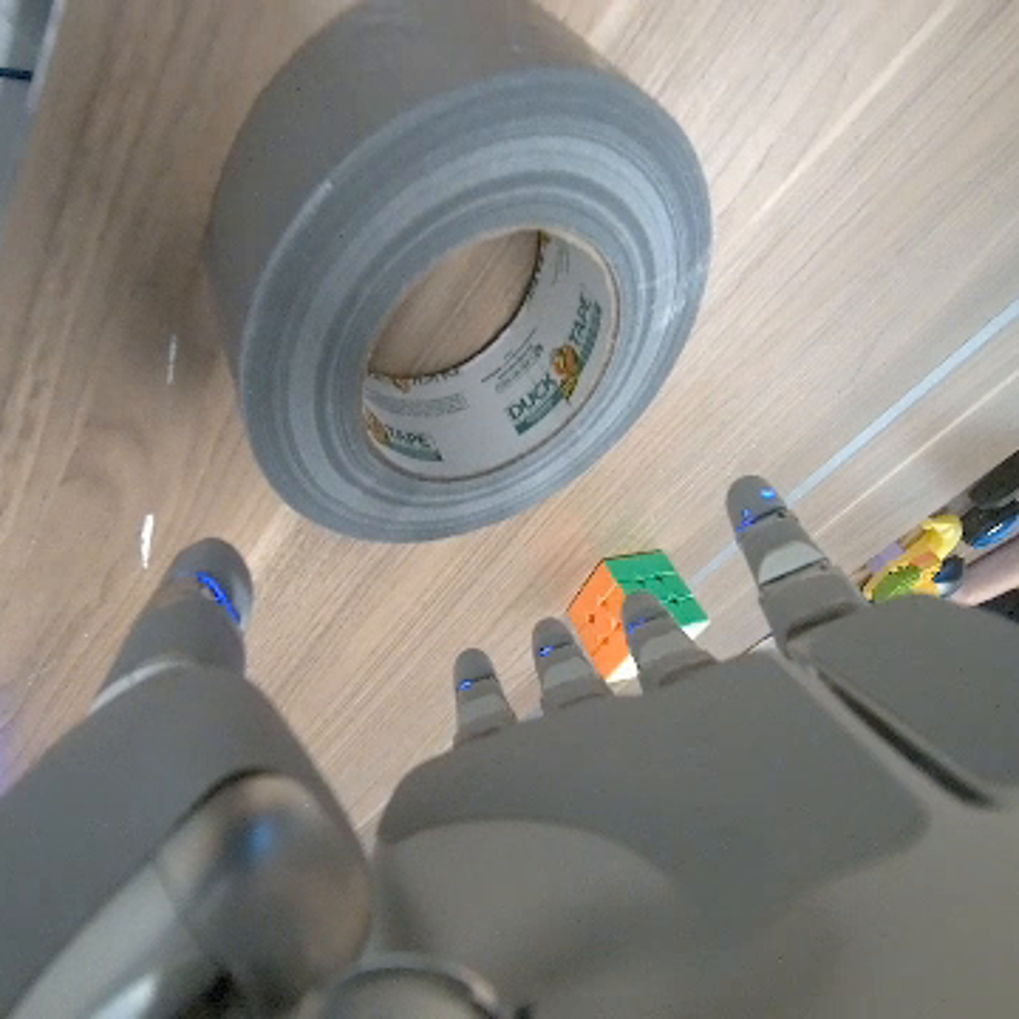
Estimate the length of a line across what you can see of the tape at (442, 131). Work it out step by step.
True size ≈ 14.0 cm
Opposite edges: (264, 94), (612, 442)
Apparent size = √((612 - 264)² + (442 - 94)²) = 492 px
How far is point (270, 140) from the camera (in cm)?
14.6
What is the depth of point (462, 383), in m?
0.233
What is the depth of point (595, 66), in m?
0.131
